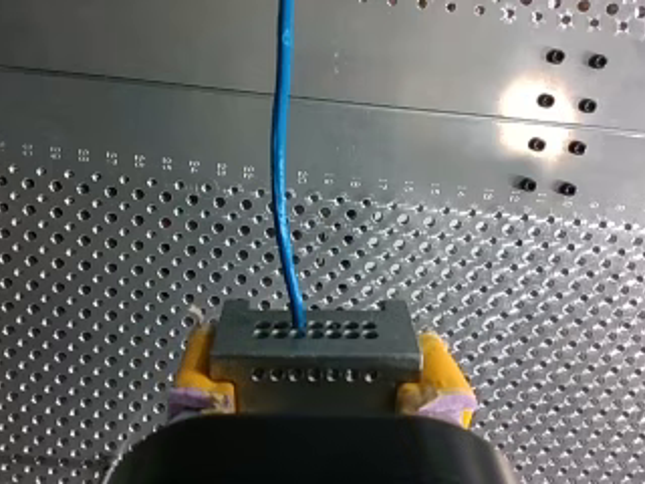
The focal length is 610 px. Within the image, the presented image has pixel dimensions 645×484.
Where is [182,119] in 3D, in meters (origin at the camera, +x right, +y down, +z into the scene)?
(-0.100, -0.087, 0.435)

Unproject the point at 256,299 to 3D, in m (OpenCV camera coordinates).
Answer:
(-0.052, 0.045, 0.477)

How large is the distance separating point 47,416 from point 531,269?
41.1cm

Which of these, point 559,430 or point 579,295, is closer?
point 579,295

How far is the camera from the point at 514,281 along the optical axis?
0.477 m

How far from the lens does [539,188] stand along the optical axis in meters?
0.457

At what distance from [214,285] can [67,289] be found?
114 millimetres

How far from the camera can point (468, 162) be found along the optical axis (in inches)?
17.70

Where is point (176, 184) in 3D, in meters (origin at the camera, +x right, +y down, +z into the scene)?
(-0.109, -0.043, 0.450)

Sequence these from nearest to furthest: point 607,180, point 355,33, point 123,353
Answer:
point 355,33, point 607,180, point 123,353

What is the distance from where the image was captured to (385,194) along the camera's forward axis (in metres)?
0.455

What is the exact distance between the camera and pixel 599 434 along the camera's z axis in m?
0.520

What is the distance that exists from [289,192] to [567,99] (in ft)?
0.685

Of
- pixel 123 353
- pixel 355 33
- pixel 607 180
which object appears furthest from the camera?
pixel 123 353

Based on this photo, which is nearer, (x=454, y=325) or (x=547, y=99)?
(x=547, y=99)

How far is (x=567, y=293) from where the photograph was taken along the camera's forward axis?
48.2 centimetres

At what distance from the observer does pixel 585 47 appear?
16.91 inches

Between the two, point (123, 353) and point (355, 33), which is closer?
point (355, 33)

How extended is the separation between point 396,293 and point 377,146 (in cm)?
11.7

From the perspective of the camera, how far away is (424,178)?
452 millimetres

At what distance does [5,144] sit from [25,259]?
0.087m

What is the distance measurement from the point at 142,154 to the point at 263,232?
0.344 feet

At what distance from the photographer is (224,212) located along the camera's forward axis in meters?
0.455
